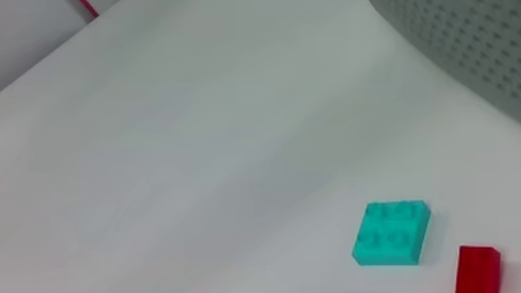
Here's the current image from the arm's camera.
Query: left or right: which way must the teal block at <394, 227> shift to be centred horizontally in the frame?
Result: left
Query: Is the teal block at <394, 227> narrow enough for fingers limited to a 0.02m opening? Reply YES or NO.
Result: NO
